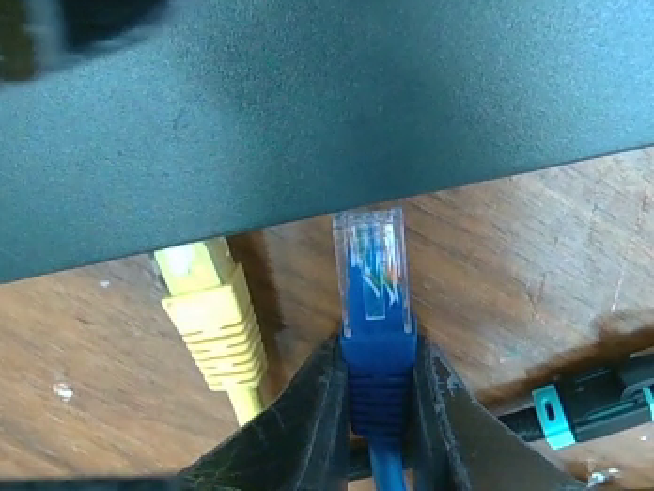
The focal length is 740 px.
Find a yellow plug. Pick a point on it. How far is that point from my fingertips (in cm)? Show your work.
Where the fingertips would meet: at (380, 347), depth ≈ 14.9 cm
Yellow plug: at (211, 313), depth ≈ 13.0 cm
Ahead = object depth - fingertip depth = 13.0 - 14.9 = -1.9 cm
Right of the fingertips ≈ -2.9 cm
Down from the fingertips ≈ -0.8 cm
Distance = sqrt(ahead^2 + right^2 + down^2) = sqrt((-1.9)^2 + (-2.9)^2 + (-0.8)^2) = 3.6 cm
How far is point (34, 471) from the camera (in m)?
0.166
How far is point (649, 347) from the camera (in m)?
0.149
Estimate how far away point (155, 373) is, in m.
0.154
